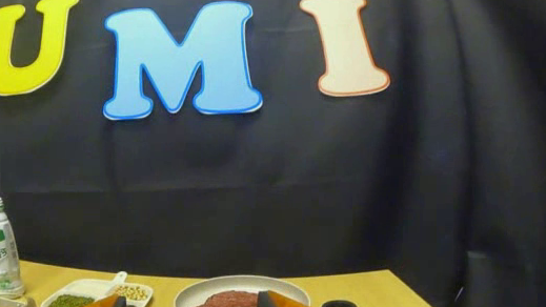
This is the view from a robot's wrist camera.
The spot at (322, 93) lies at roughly 0.732 meters from the camera.
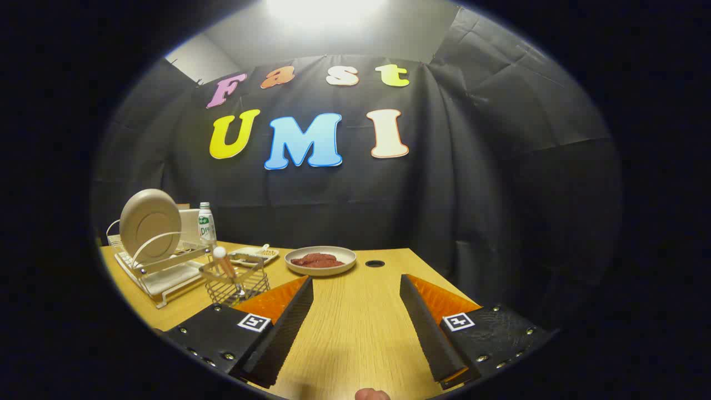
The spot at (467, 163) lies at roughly 0.622 meters from the camera.
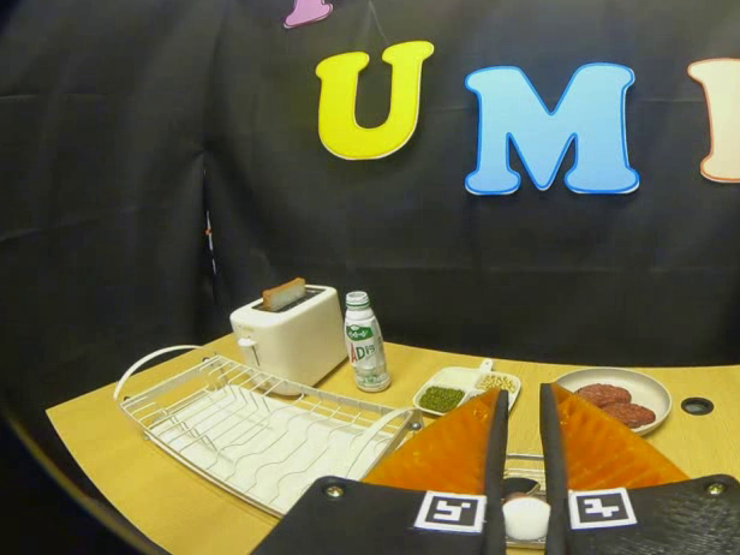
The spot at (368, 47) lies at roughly 0.781 meters from the camera.
